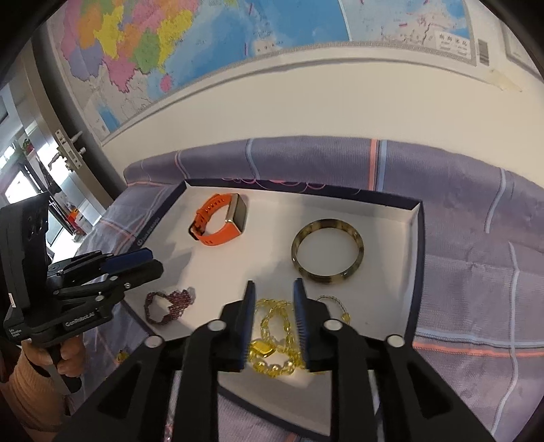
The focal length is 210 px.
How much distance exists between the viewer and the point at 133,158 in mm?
469

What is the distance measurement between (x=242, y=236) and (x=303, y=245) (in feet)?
0.214

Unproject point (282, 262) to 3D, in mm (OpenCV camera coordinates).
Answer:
(8, 24, 181)

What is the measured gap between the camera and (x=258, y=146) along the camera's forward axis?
262mm

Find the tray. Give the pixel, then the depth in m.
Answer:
[416,238], 0.139 m

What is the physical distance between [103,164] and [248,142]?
0.745m

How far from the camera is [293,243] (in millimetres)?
180

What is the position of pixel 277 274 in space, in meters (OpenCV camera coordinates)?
(0.004, 0.033, 0.176)

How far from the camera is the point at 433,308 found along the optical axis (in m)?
0.116

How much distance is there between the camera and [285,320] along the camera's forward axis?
0.486ft

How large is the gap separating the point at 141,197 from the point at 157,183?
3.42 inches

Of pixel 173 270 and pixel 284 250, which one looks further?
pixel 173 270

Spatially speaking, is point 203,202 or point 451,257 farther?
point 203,202

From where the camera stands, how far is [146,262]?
16.0cm

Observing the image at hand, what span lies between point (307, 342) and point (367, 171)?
201 millimetres

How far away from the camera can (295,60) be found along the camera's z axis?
0.163m

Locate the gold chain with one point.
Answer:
(272, 343)

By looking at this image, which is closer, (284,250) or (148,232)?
(284,250)

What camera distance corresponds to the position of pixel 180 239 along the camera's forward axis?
0.791ft
